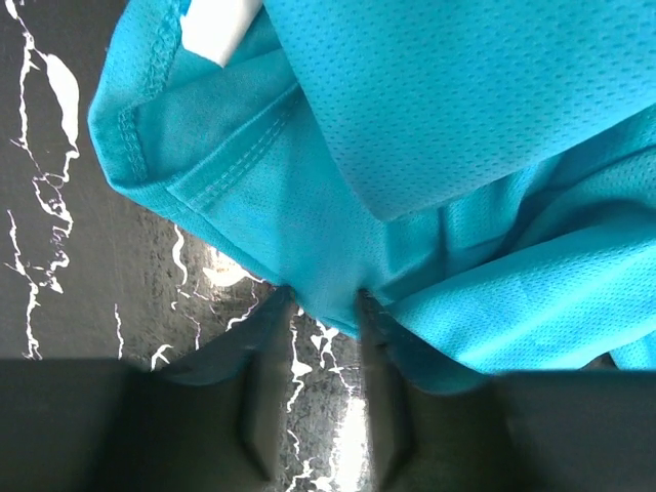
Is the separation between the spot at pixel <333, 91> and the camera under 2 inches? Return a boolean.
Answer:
False
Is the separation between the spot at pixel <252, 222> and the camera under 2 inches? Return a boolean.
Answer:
False
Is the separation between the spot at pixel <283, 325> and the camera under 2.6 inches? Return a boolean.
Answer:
False
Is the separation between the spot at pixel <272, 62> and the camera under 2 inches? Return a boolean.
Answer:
False
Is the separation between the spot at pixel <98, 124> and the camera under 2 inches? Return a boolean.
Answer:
False
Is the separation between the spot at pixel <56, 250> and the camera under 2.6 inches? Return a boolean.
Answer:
False
